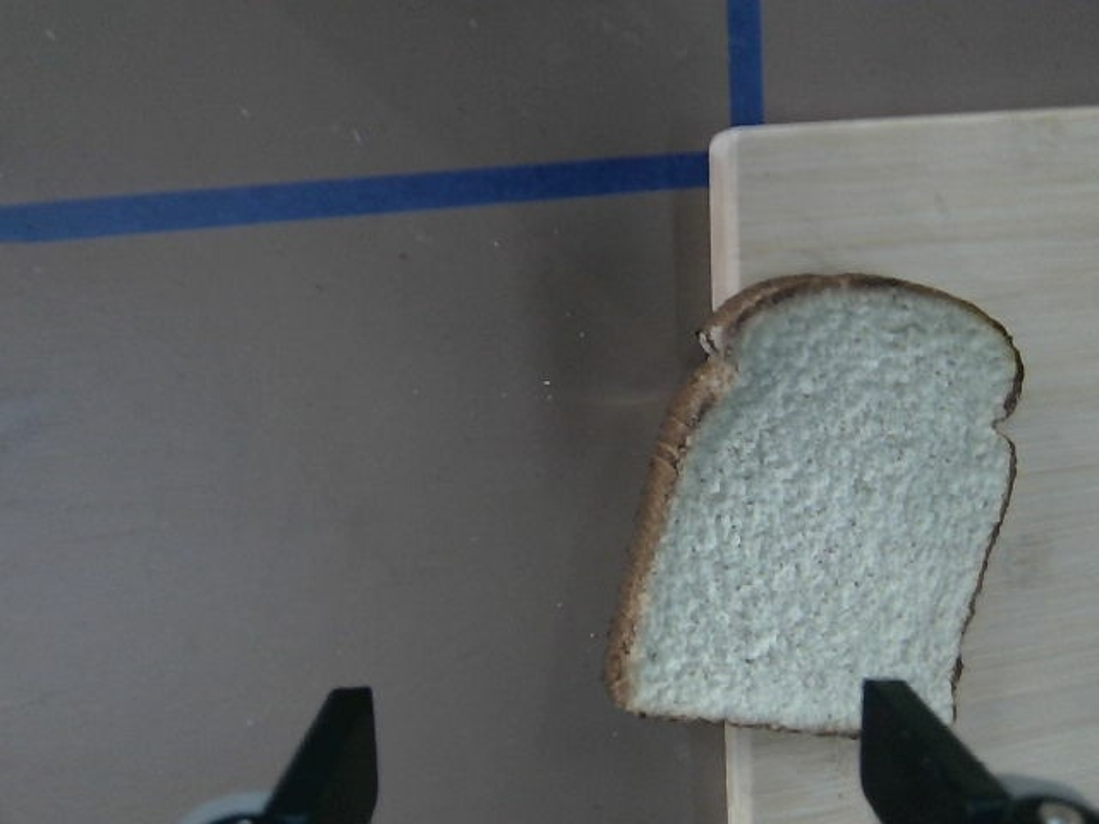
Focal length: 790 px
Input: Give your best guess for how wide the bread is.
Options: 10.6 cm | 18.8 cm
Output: 10.6 cm
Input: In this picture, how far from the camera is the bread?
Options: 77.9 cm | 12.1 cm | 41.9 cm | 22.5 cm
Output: 22.5 cm
